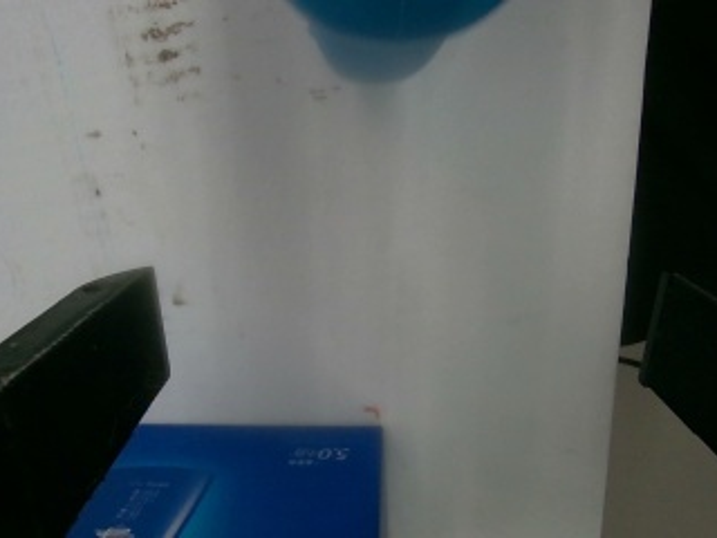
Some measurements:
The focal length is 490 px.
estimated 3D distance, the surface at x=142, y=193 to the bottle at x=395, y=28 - 16 cm
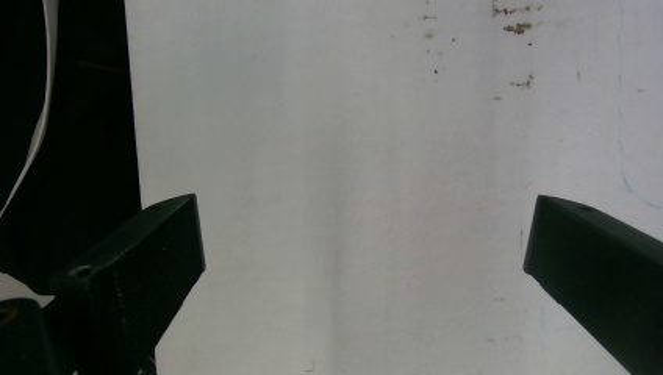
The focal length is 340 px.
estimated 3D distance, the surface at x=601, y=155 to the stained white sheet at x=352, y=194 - 16 cm
